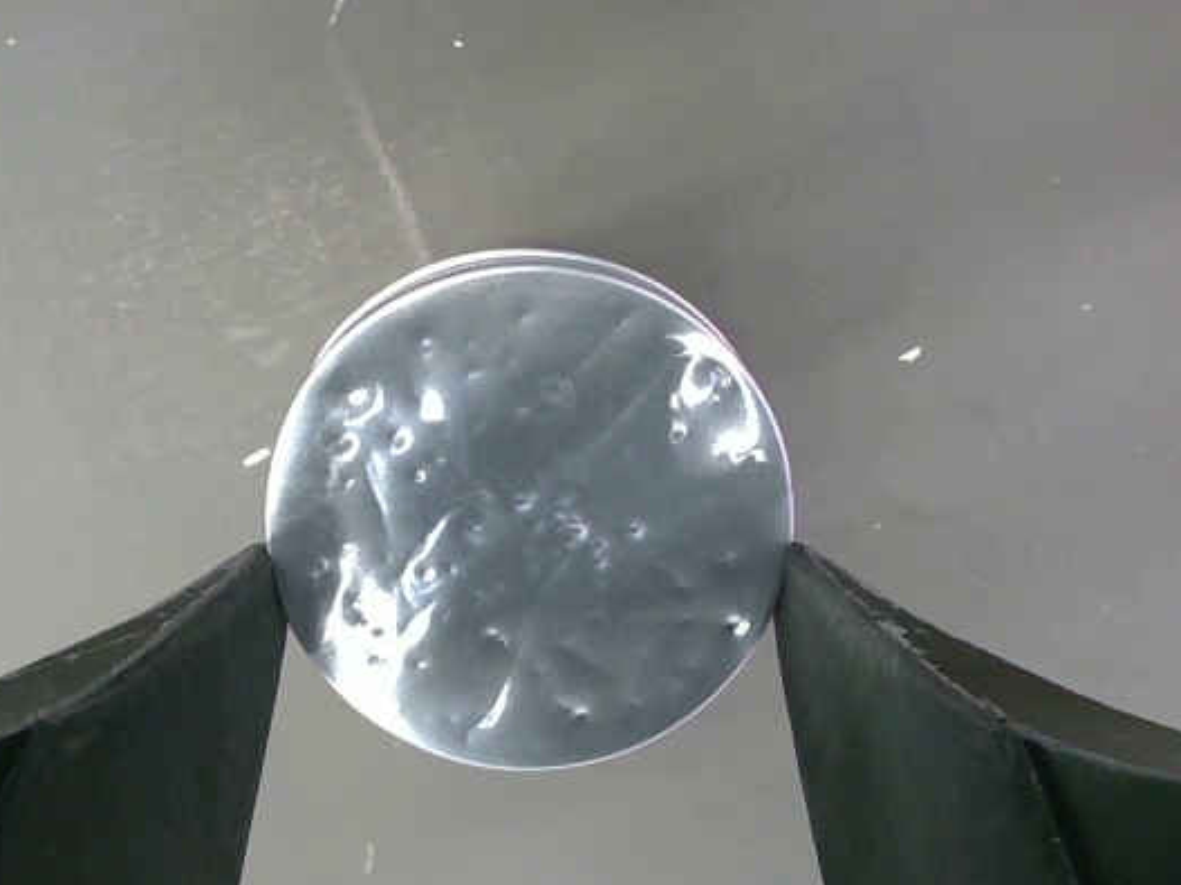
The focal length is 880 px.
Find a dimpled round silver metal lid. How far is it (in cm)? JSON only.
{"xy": [529, 509], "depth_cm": 13.7}
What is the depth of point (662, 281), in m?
0.239
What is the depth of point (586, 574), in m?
0.140
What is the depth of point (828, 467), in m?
0.255
